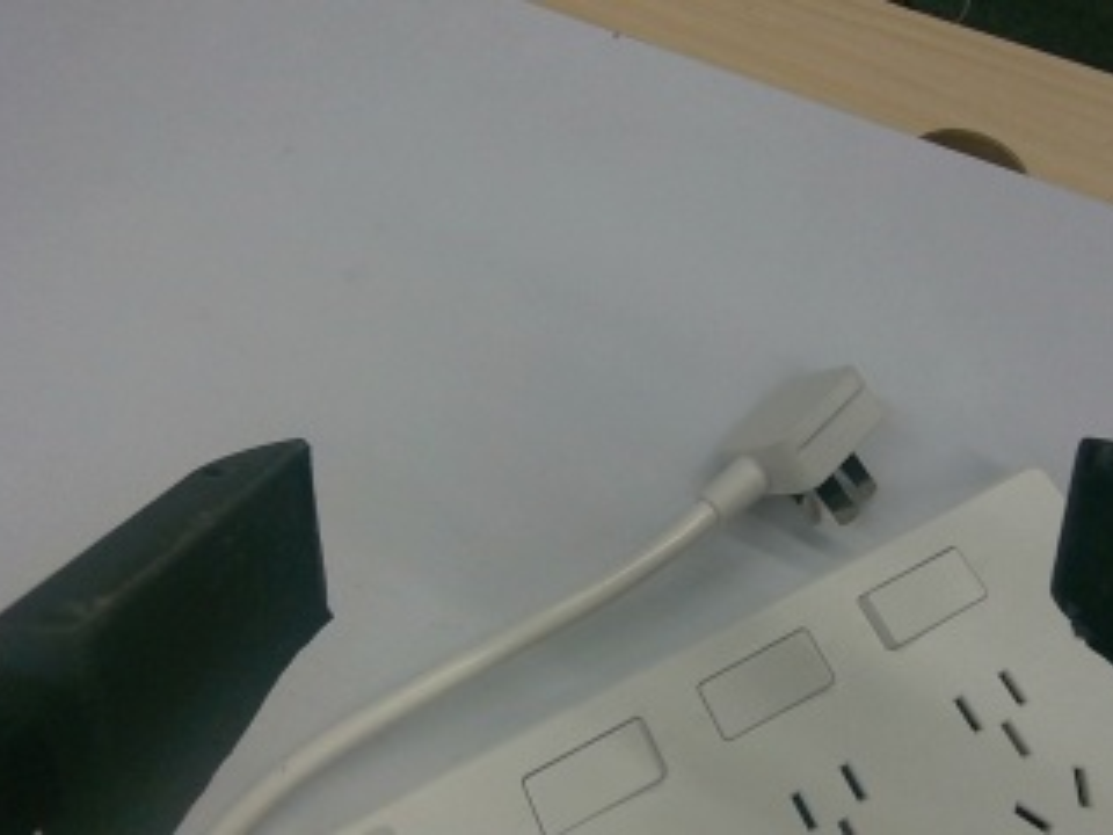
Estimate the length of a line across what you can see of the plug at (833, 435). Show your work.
Real size ≈ 3.7 cm
Endpoints: (777, 492), (875, 394)
Size in the image = √((875 - 777)² + (492 - 394)²) = 139 px
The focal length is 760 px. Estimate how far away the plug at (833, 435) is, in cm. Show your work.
Depth = focal length · real size / size in the image = 760 · 3.7 / 139 = 20.2 cm
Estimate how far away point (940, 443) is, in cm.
22.3
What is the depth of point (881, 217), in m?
0.258
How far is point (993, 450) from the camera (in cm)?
22.2
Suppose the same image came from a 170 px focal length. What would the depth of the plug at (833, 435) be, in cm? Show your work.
Depth = focal length · real size / size in the image = 170 · 3.7 / 139 = 4.5 cm
